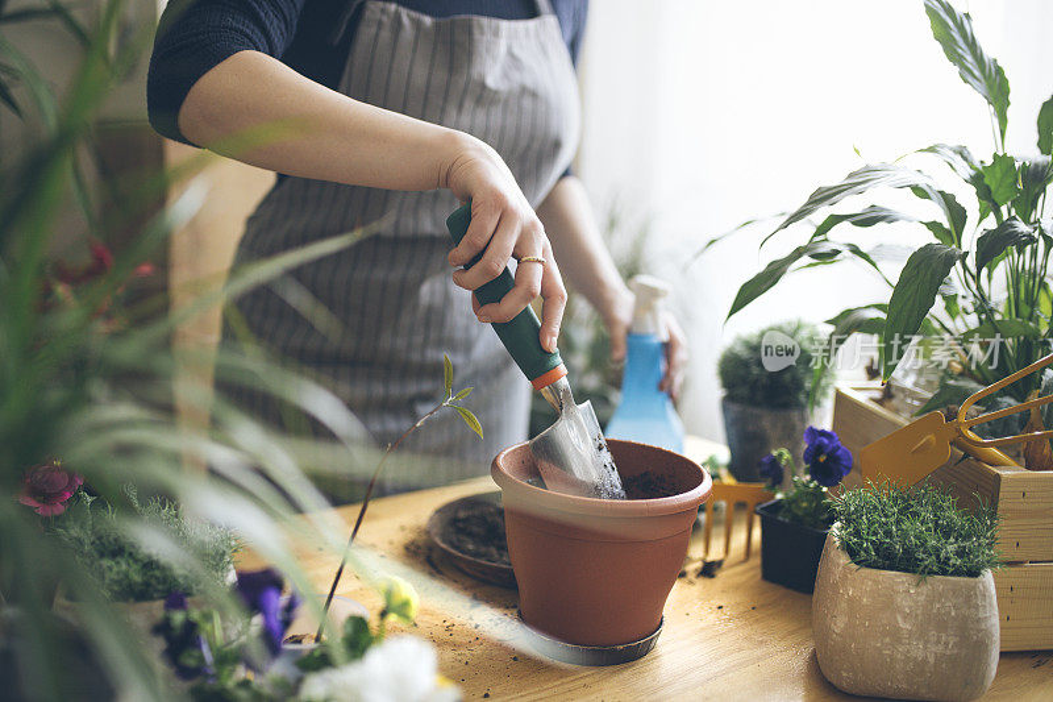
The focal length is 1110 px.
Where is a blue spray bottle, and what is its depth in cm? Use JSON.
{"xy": [646, 376], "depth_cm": 114.9}
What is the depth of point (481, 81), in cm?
127.3
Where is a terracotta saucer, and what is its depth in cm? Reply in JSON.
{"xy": [467, 559], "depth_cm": 92.9}
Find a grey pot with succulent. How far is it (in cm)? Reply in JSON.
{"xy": [768, 394], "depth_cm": 118.3}
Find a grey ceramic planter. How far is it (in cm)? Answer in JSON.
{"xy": [903, 631], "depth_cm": 77.2}
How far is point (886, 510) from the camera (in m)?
0.813
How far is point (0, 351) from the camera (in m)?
0.588
